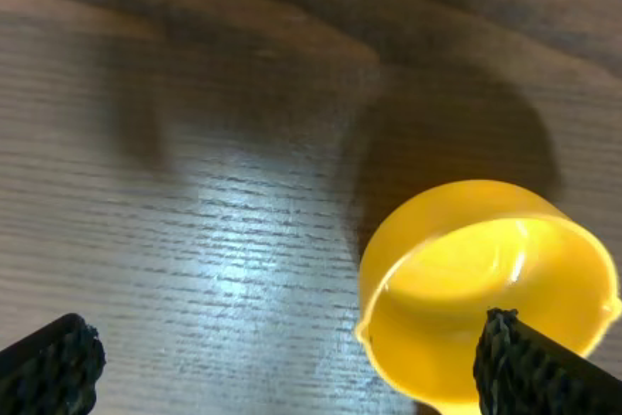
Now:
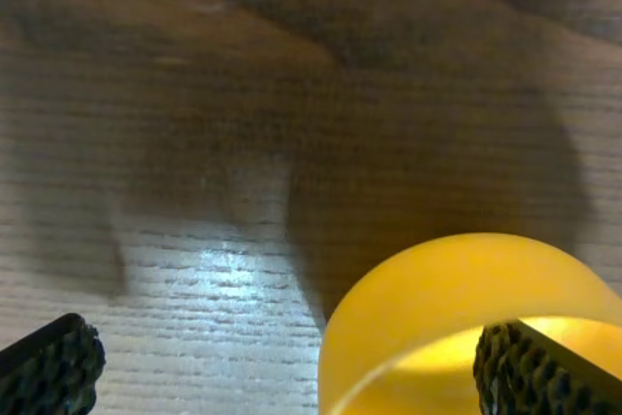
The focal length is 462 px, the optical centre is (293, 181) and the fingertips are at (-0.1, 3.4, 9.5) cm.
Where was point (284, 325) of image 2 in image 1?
[327, 259]
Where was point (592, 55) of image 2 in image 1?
[557, 63]
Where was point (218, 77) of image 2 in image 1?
[297, 66]
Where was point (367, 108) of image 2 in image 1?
[399, 93]
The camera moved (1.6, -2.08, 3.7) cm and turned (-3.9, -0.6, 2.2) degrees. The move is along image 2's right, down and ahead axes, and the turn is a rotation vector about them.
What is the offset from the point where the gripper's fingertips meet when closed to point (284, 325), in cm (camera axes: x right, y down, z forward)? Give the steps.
In image 1: (327, 259)
Lens distortion: small
With the camera's turn undone = (327, 259) rotated by (3.9, 0.6, -2.2) degrees = (334, 226)
Shift in y = 226 - 325 = -99 px
Pixels from centre = 226 - 181 = 45 px
Depth = (focal length × move down - pixels from centre × move ahead) / shift = (462 × (-2.08) - 45 × 3.7) / (-99) = (-960.96 - 166.5) / (-99) = -1127.46 / (-99) = 11.4 cm
Right of the camera = (x - centre x) × depth / focal length = (284 - 293) × 11.4 / 462 = -0.2 cm
Down from the camera = (y - centre y) × depth / focal length = (325 - 181) × 11.4 / 462 = 3.6 cm
From the fingertips = (right, down, depth) - fingertips = (-0.2, 3.6, 11.4) - (-0.1, 3.4, 9.5) = (-0.1, 0.2, 1.9) cm
Would closing now pinch that exact spot? no
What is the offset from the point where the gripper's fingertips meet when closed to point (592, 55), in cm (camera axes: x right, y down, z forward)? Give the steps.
In image 1: (557, 63)
Lens distortion: small
With the camera's turn undone = (557, 63) rotated by (3.9, 0.6, -2.2) degrees = (564, 18)
Shift in y = 18 - 55 = -37 px
Pixels from centre = 18 - 181 = -163 px
Depth = (focal length × move down - pixels from centre × move ahead) / shift = (462 × (-2.08) - (-163) × 3.7) / (-37) = (-960.96 - (-603.1)) / (-37) = -357.86 / (-37) = 9.7 cm
Right of the camera = (x - centre x) × depth / focal length = (592 - 293) × 9.7 / 462 = 6.3 cm
Down from the camera = (y - centre y) × depth / focal length = (55 - 181) × 9.7 / 462 = -2.6 cm
From the fingertips = (right, down, depth) - fingertips = (6.3, -2.6, 9.7) - (-0.1, 3.4, 9.5) = (6.4, -6.0, 0.2) cm
Would closing now pinch that exact spot? no
